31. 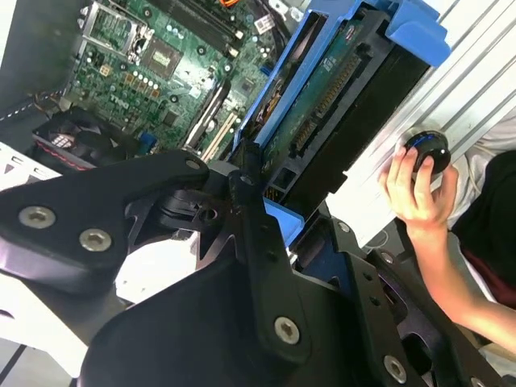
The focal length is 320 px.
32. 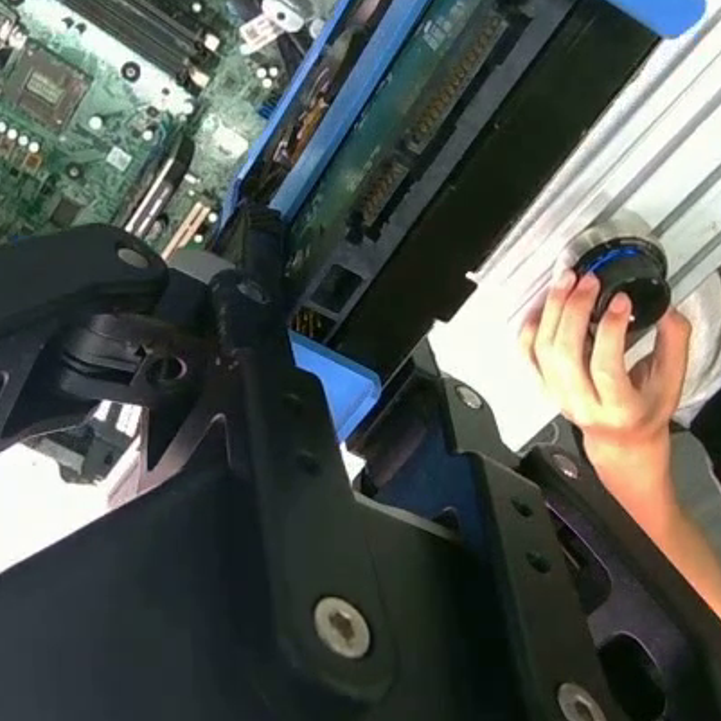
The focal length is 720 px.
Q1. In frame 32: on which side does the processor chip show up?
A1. left

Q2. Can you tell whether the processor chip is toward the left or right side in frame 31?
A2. left

